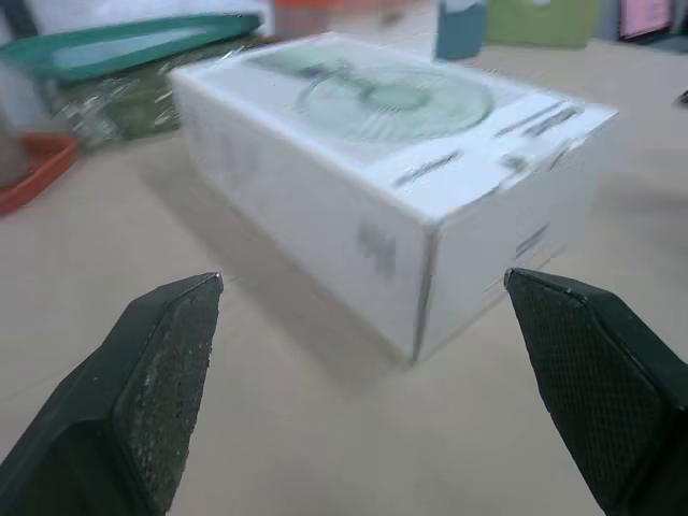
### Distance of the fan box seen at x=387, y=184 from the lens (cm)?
The camera is 16.9 centimetres from the fan box seen at x=387, y=184.

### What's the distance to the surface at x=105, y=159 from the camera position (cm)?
That's 37.0 centimetres.

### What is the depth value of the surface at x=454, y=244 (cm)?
16.4 centimetres or so.

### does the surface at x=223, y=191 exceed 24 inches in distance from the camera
no

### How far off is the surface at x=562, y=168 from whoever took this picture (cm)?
Roughly 19.8 centimetres from the viewpoint.

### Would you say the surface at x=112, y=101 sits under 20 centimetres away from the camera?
no

